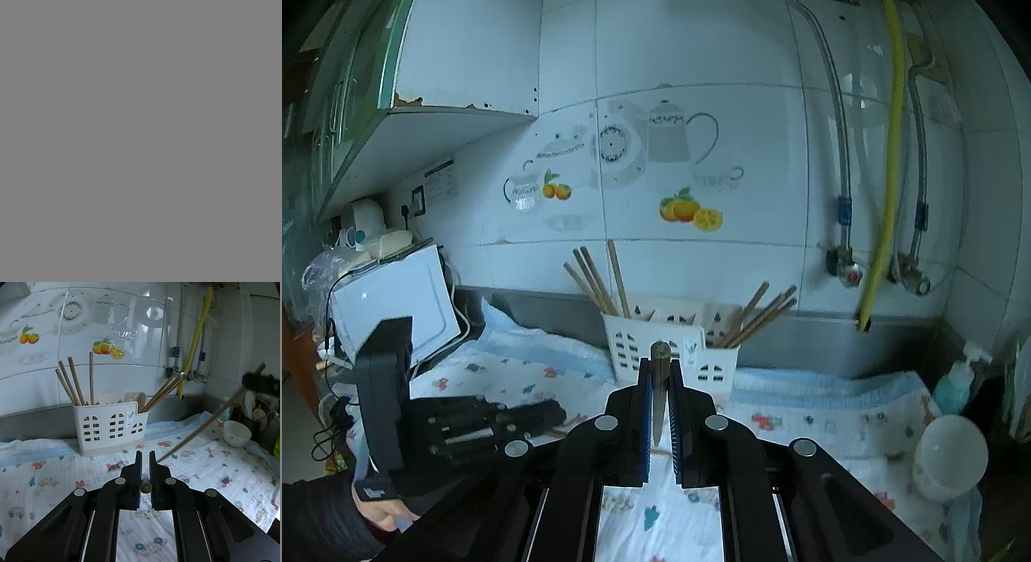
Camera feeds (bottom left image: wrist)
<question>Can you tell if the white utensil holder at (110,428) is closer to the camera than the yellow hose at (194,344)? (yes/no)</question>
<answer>yes</answer>
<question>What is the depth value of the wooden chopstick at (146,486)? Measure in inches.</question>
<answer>3.1 in</answer>
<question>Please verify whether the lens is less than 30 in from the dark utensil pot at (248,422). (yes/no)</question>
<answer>yes</answer>
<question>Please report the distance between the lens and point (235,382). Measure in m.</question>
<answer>0.467 m</answer>
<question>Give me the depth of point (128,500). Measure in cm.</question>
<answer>6.7 cm</answer>
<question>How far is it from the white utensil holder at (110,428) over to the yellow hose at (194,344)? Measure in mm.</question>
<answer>425 mm</answer>
